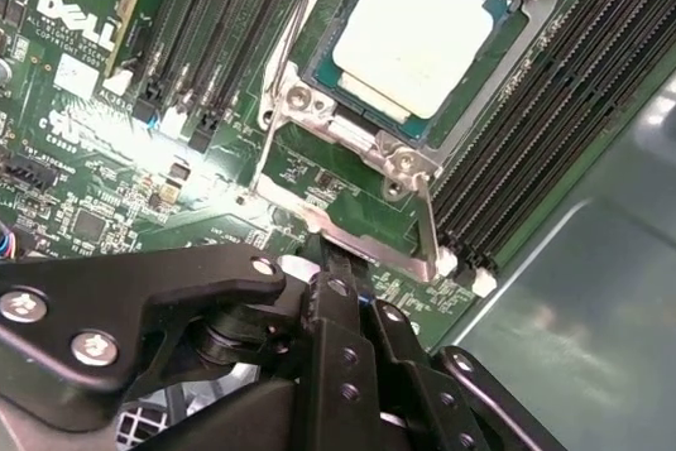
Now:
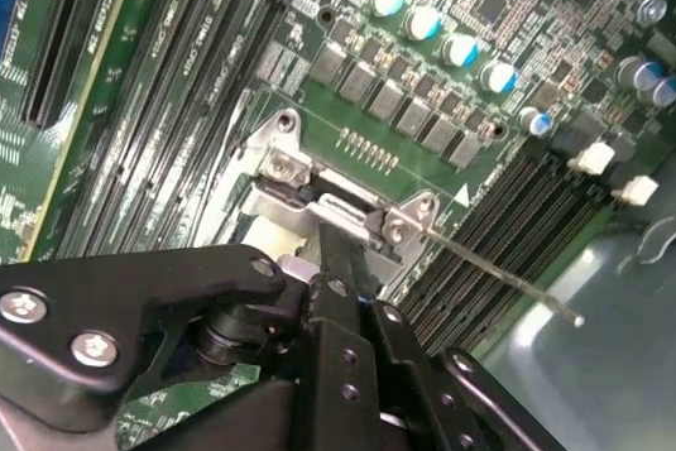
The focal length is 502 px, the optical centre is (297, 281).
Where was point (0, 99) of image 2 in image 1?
out of view
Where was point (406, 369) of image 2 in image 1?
on the gripper
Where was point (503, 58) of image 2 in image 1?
out of view
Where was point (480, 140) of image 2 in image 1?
out of view
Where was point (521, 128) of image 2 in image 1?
out of view
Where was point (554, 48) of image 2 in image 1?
out of view
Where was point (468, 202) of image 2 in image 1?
out of view
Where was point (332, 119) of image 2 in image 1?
out of view
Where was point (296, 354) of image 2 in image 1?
on the gripper
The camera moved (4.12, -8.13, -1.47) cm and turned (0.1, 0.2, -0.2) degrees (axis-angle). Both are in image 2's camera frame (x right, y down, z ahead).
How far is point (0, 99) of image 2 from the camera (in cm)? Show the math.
Same point in image 1: out of view, so can't triangulate
Depth ≈ 15.5 cm
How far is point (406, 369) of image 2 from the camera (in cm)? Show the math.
Same point in image 1: it moves with the camera, so can't triangulate
Depth ≈ 10.1 cm
